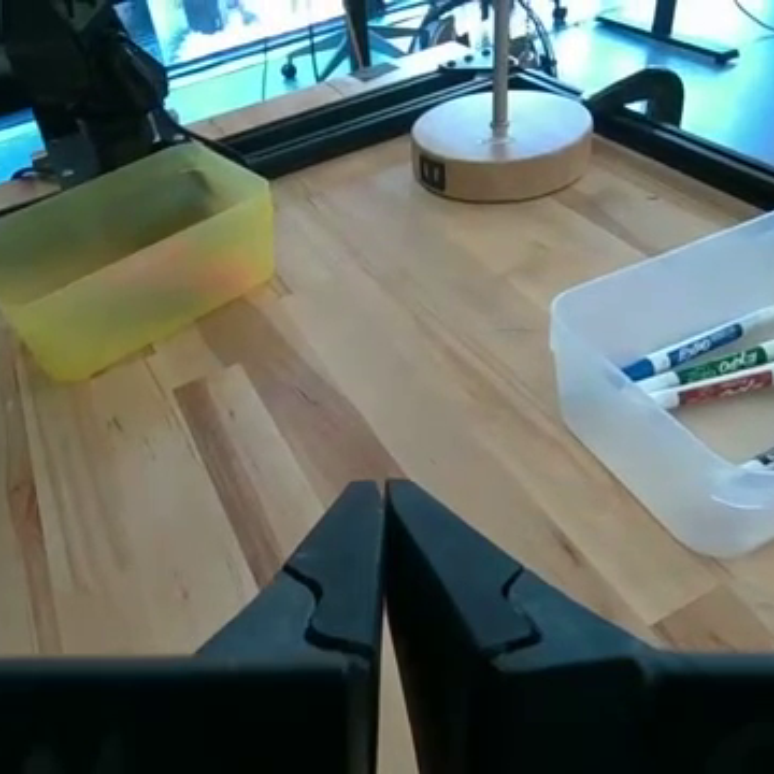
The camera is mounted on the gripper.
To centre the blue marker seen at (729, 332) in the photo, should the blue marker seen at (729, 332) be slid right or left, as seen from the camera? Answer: Left
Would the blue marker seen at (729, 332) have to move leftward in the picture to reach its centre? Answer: Yes
